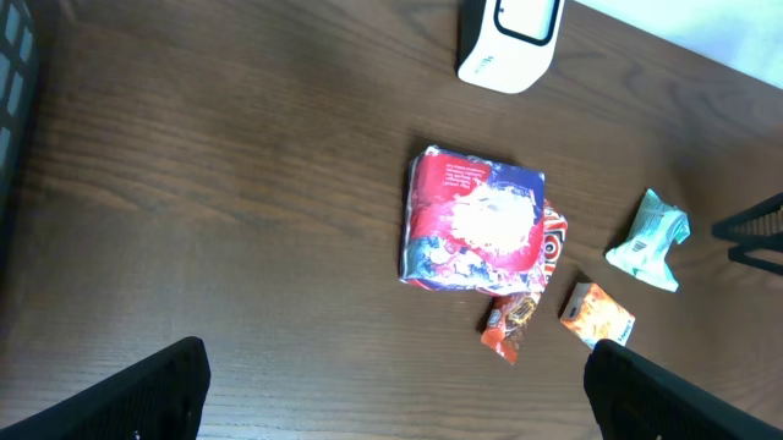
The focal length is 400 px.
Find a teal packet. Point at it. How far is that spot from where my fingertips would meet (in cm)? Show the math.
Where the fingertips would meet: at (391, 361), depth ≈ 9.5 cm
Teal packet: at (662, 226), depth ≈ 46.5 cm
Forward = object depth - fingertip depth = 46.5 - 9.5 = 37.0 cm
Right of the fingertips ≈ 31.6 cm
Down from the fingertips ≈ -2.7 cm
Straight-line distance = sqrt(forward^2 + right^2 + down^2) = sqrt(37.0^2 + 31.6^2 + (-2.7)^2) = 48.7 cm
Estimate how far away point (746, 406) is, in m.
0.54
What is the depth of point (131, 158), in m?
0.31
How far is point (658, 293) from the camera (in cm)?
50.4
